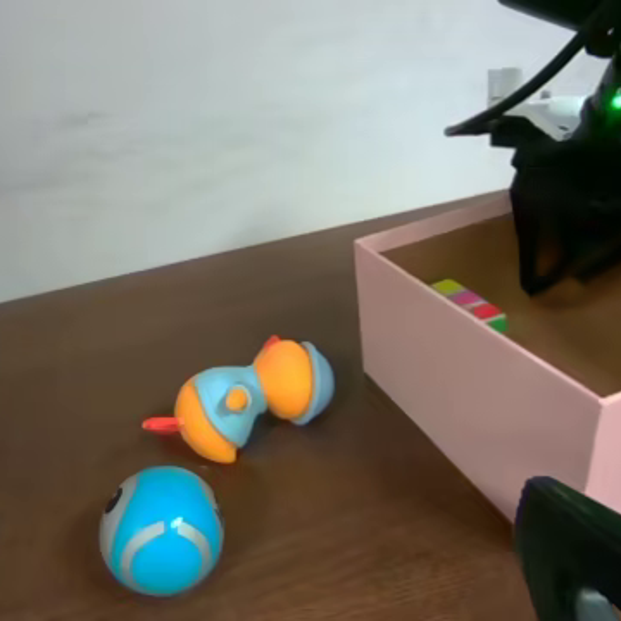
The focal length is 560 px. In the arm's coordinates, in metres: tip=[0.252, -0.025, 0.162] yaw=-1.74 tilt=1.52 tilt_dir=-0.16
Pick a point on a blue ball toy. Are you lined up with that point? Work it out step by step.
Blue ball toy: pixel (159, 523)
Spot straight below the gripper: below the picture
Offset right in the picture ≈ -0.060 m
Offset up in the picture ≈ 0.104 m
Picture right, in the arm's axes = (cos(yaw), sin(yaw)) = (cos(-1.74), sin(-1.74)) = (-0.168, -0.986)
Picture up, in the arm's axes = (-sin(yaw), cos(yaw)) = (0.986, -0.168)
Move = offset right · picture right + offset up · picture up = -0.060 · (-0.168, -0.986) + 0.104 · (0.986, -0.168) = (0.113, 0.042) m
Goal = tip + move = (0.252, -0.025) + (0.113, 0.042) = (0.365, 0.017) m
Length of the move = √(0.113² + 0.042²) = 0.121 m
Lined up (within 0.02 m)? 0.121 ≥ 0.02, so no
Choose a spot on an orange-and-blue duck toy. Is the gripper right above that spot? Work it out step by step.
Orange-and-blue duck toy: pixel (282, 387)
Spot straight below the gripper: below the picture
Offset right in the picture ≈ -0.003 m
Offset up in the picture ≈ 0.214 m
Picture right, in the arm's axes = (cos(yaw), sin(yaw)) = (cos(-1.74), sin(-1.74)) = (-0.168, -0.986)
Picture up, in the arm's axes = (-sin(yaw), cos(yaw)) = (0.986, -0.168)
Move = offset right · picture right + offset up · picture up = -0.003 · (-0.168, -0.986) + 0.214 · (0.986, -0.168) = (0.212, -0.033) m
Goal = tip + move = (0.252, -0.025) + (0.212, -0.033) = (0.464, -0.058) m
Length of the move = √(0.212² + (-0.033)²) = 0.215 m
Lined up (within 0.02 m)? 0.215 ≥ 0.02, so no
